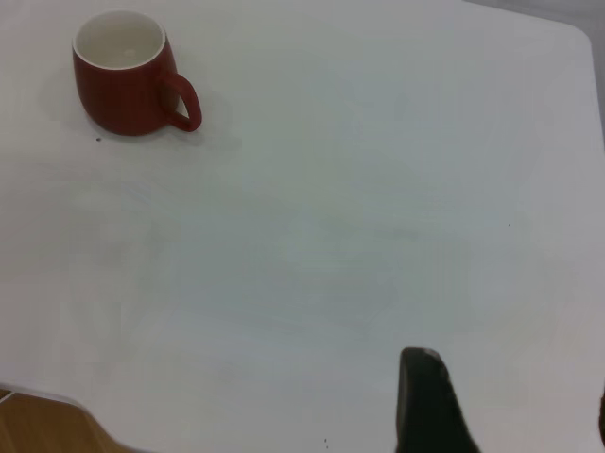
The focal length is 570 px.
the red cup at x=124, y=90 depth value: 52.4 cm
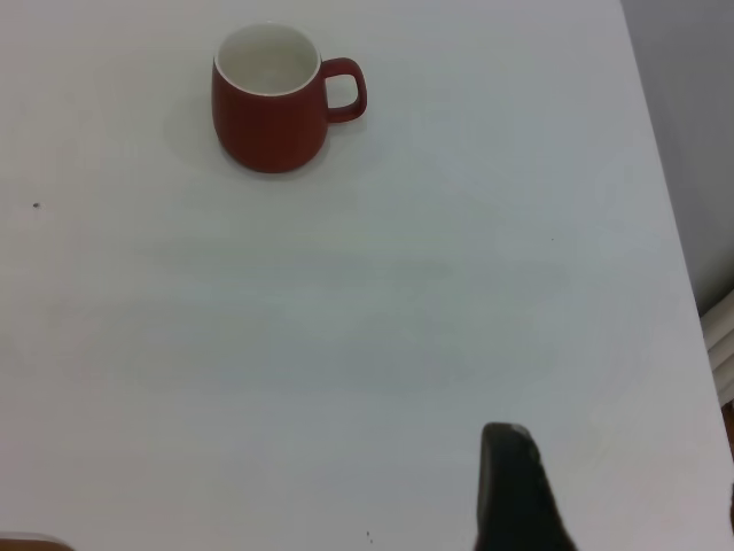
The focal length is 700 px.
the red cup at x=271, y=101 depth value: 52.3 cm
